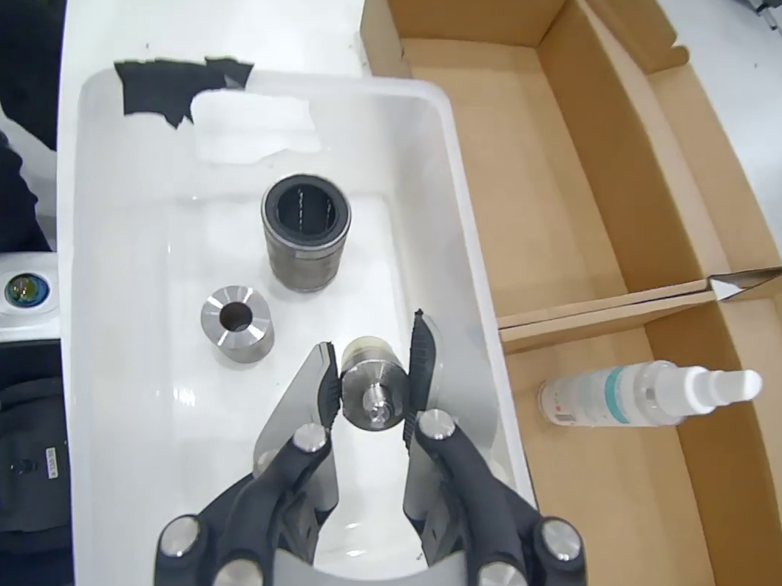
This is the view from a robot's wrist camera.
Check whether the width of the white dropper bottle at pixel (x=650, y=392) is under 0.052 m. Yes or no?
yes
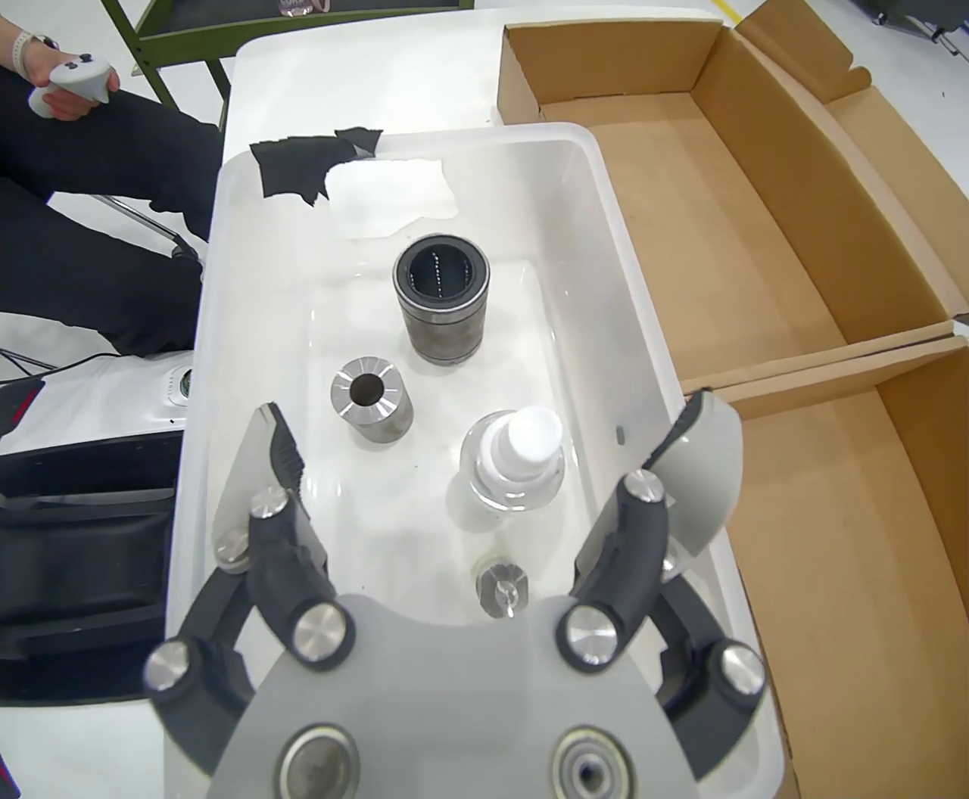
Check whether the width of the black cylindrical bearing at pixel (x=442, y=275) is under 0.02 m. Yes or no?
no
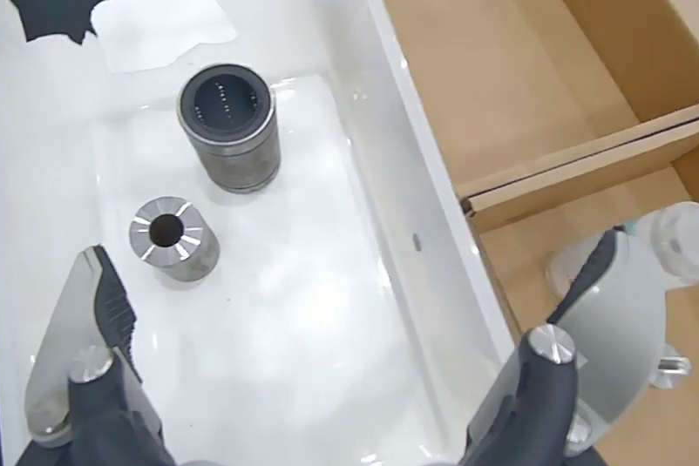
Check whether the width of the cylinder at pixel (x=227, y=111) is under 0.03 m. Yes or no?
no
